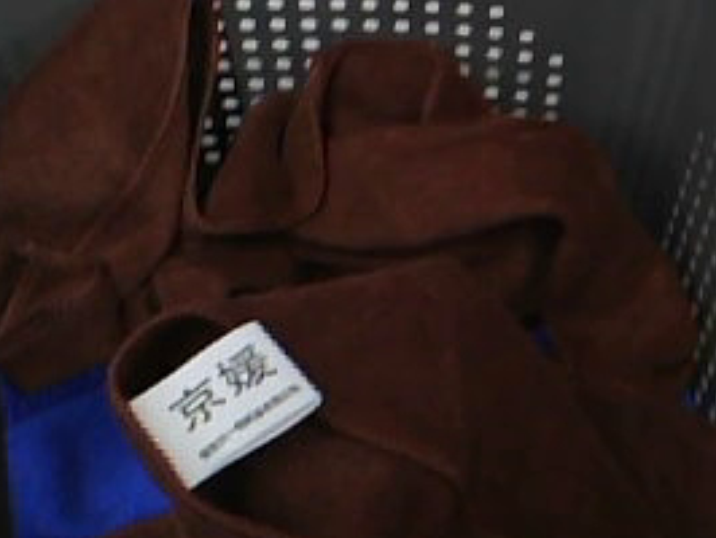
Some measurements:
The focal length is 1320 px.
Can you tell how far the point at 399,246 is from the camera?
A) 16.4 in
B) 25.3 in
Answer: A) 16.4 in
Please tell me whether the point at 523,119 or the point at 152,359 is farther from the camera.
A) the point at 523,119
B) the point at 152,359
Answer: A) the point at 523,119
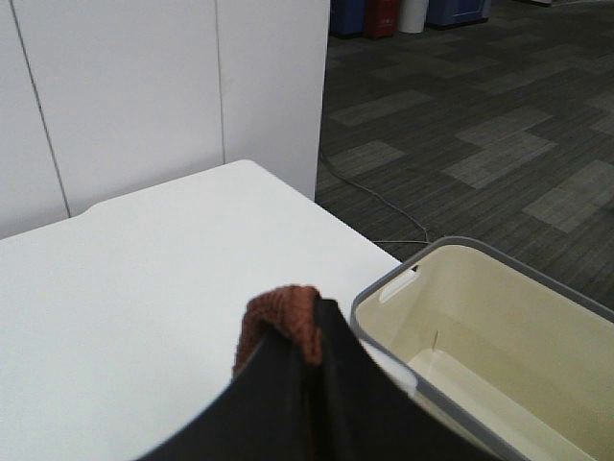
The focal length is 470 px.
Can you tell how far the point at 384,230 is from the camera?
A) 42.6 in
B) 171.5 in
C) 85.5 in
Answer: C) 85.5 in
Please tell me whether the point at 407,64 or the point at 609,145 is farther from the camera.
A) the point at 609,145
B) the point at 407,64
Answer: B) the point at 407,64
